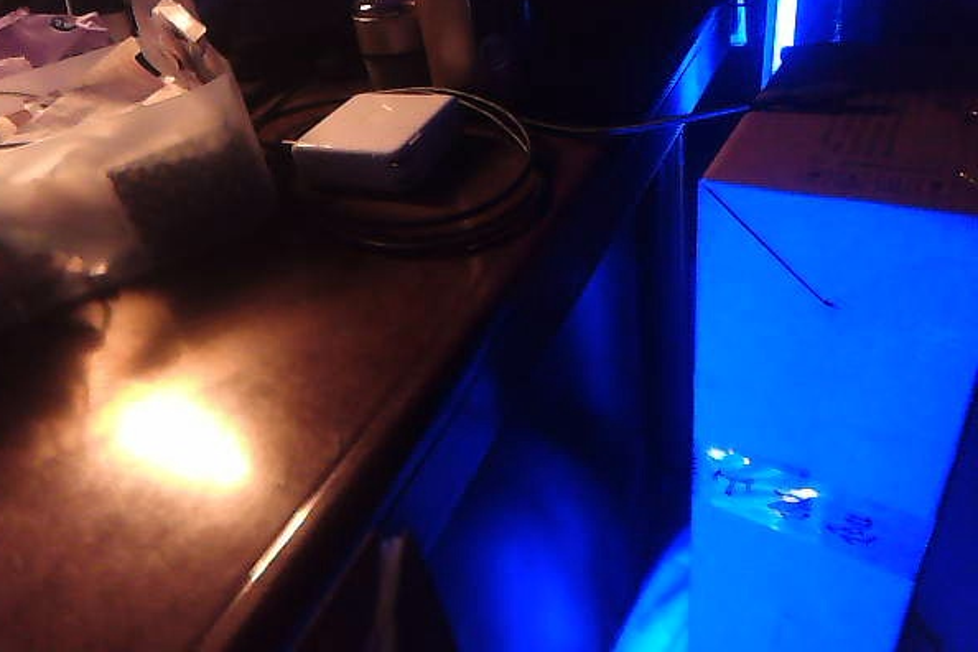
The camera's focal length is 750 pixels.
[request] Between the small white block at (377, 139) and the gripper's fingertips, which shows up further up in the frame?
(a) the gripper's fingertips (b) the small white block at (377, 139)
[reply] b
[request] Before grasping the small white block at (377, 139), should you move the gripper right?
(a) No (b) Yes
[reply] a
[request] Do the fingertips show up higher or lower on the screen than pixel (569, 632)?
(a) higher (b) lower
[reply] a
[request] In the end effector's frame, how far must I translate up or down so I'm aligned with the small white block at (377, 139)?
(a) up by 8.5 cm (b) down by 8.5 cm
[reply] b
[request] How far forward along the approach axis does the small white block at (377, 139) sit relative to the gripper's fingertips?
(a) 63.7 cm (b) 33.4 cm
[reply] b
